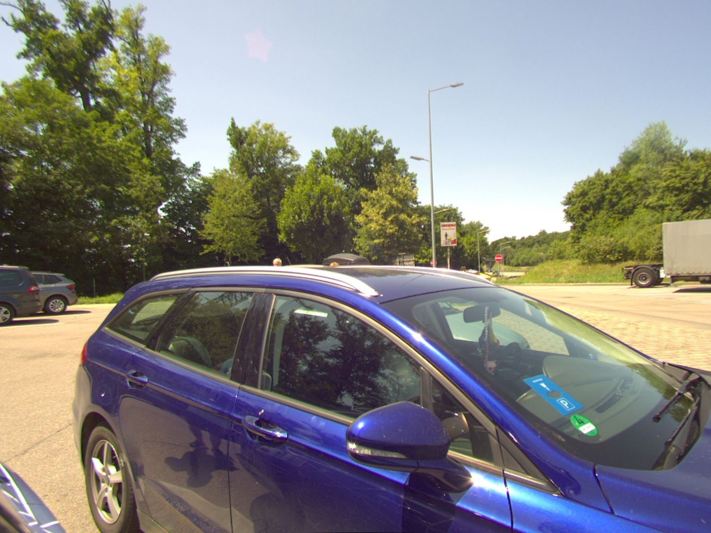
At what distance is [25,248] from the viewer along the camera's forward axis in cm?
2452

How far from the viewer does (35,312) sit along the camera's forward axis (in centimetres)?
1359

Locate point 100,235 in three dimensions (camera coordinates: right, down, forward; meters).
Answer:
(-15.69, -1.85, 27.65)

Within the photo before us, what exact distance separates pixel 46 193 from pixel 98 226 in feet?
15.5

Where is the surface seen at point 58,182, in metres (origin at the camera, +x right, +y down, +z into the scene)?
(-17.03, -4.69, 25.84)

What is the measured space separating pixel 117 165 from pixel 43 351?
2380 centimetres

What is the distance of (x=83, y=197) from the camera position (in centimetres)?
2497

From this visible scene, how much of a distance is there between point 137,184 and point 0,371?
23672 millimetres

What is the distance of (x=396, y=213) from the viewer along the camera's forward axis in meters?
24.0

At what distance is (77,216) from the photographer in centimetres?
2630

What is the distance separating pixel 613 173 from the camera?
48428mm

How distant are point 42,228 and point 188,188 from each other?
52.6 ft

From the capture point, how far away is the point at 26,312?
13.4 m

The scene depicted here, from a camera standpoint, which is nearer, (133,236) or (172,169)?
(133,236)

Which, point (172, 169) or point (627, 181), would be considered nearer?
point (172, 169)

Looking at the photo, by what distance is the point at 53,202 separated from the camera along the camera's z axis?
25978 mm

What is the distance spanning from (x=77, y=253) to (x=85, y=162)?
6.62m

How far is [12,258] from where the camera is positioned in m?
24.7

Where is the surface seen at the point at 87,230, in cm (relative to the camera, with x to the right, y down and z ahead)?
(-1500, -198, 2515)

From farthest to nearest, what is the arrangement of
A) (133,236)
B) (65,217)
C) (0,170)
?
(133,236)
(65,217)
(0,170)

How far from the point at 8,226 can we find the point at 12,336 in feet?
58.6

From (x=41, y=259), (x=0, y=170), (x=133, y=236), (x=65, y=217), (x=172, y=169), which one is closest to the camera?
(x=41, y=259)

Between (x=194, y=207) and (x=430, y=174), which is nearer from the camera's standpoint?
(x=430, y=174)
